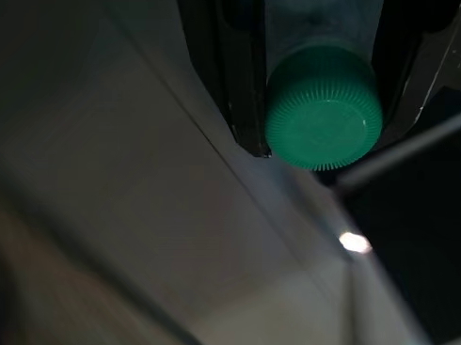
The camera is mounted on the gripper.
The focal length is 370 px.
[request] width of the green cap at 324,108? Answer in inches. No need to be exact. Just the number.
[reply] 1
